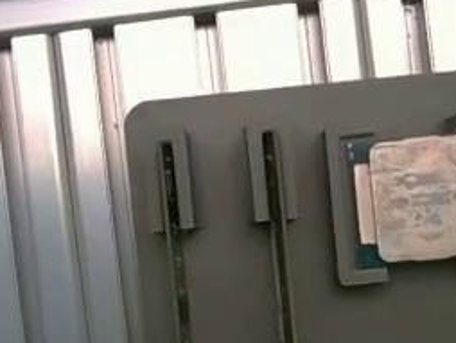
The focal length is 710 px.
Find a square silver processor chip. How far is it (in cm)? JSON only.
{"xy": [433, 189], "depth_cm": 25.0}
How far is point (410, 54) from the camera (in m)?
0.273
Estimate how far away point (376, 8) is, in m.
0.274
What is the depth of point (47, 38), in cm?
27.7
